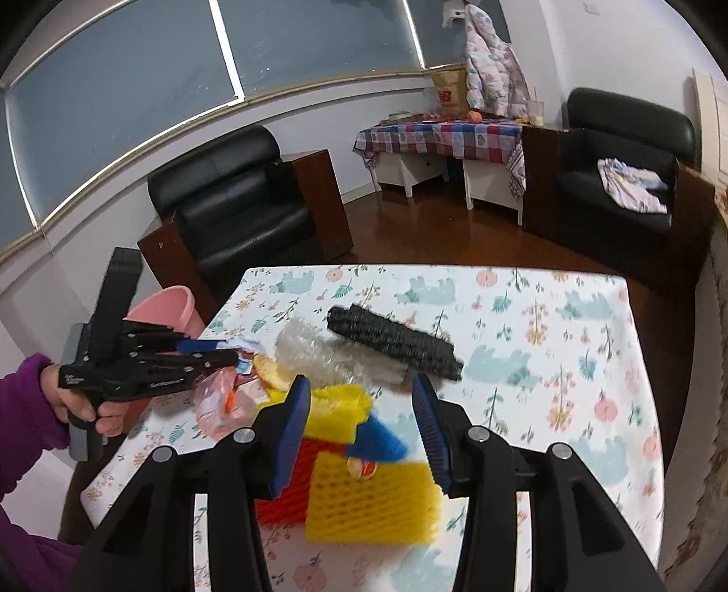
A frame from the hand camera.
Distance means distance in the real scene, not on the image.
<question>How long would a straight line from the point at column 501, row 237 to the point at column 392, row 466 be?</question>
<answer>Best guess: 1.375 metres.</answer>
<question>Find which of the point at column 239, row 175 and the point at column 461, row 331 lies farther from the camera.</question>
<answer>The point at column 239, row 175 is further.</answer>
<question>Figure out the depth difference between the point at column 237, row 398 and the closer point at column 392, row 466</question>
<answer>Depth difference is 0.061 metres.</answer>
<question>Where along the depth axis is the point at column 375, row 442, counting from the camera?</question>
<answer>I'd say 0.167 metres.</answer>
<question>Camera distance of the point at column 315, row 94?</question>
<answer>1.583 metres or so.</answer>
<question>Quick one: depth of the point at column 501, row 237?</question>
<answer>Looks like 1.286 metres.</answer>
<question>If you measured straight from the point at column 239, row 175 to the point at column 461, row 331 with a ruler, what would you get?</question>
<answer>That's roughly 1.585 metres.</answer>
<question>If you measured straight from the point at column 237, row 398 to the point at column 375, row 442 with a ruler, what would you get?</question>
<answer>Best guess: 0.122 metres.</answer>
